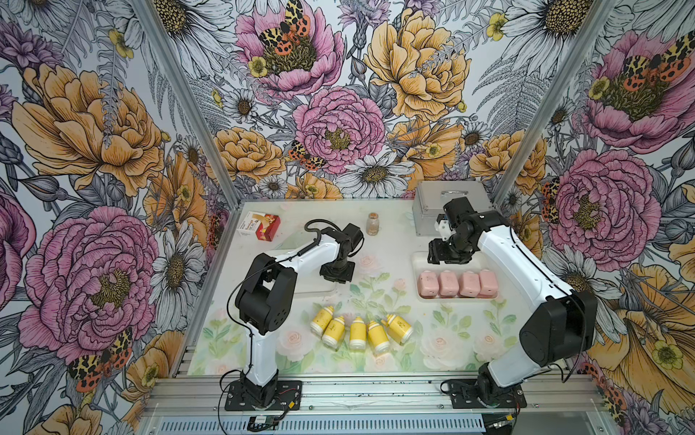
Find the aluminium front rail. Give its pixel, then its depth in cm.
(373, 394), 77.3 cm
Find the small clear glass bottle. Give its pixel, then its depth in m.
(373, 220), 1.055 m
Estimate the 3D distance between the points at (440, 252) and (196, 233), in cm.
83.4
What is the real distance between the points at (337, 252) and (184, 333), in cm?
63.8
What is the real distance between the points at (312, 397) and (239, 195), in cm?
88.8
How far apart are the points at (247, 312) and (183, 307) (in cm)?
52.8
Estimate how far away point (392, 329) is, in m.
0.806
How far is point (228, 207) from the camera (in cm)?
123.5
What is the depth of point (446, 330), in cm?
87.5
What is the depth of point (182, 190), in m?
0.897
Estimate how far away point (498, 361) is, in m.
0.631
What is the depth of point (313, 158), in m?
1.106
